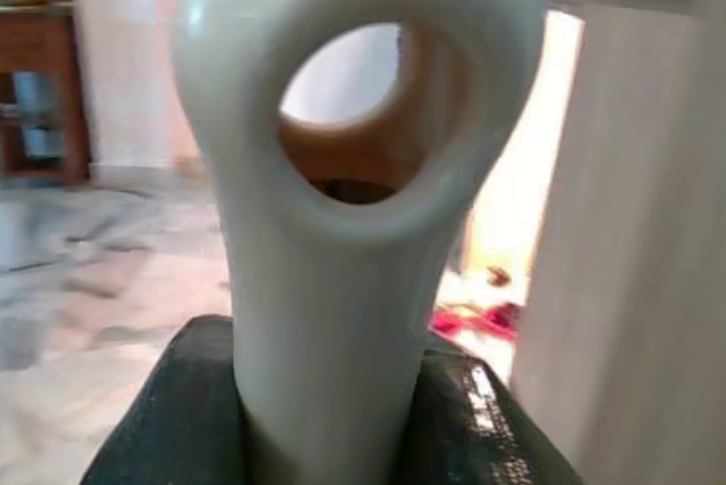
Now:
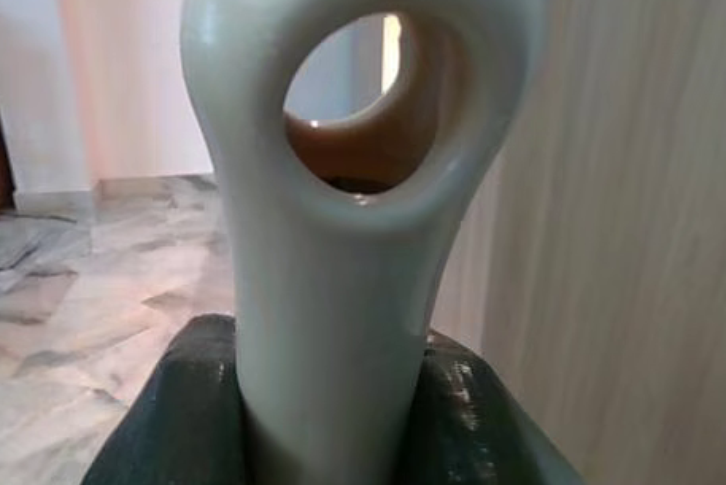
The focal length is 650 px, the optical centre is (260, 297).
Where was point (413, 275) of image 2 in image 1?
on the gripper
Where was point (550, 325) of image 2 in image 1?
[685, 350]
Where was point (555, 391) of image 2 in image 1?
[680, 424]
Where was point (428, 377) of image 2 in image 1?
on the gripper
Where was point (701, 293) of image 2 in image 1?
out of view
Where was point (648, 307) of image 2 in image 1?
out of view
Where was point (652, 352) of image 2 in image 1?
out of view
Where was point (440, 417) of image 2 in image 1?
on the gripper
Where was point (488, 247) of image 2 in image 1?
[625, 259]
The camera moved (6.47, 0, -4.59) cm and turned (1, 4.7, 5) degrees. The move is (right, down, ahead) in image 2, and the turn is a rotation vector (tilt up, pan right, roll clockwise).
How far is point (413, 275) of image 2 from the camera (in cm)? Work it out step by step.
In image 1: it moves with the camera, so can't triangulate
Depth ≈ 6.4 cm
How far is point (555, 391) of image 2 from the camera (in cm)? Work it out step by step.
In image 1: (680, 424)
Lens distortion: small
With the camera's turn undone = (680, 424) rotated by (-1, -4.7, -5) degrees = (619, 396)
Disparity in x = 619 − 555 = 64 px
Pixels from centre = 619 − 260 = 359 px
Depth = (focal length × move right − pixels from centre × move ahead) ÷ disparity = (650 × 6.47 − 359 × (-4.59)) ÷ 64 = (4205.5 − (-1647.81)) ÷ 64 = 5853.31 ÷ 64 = 91.5 cm
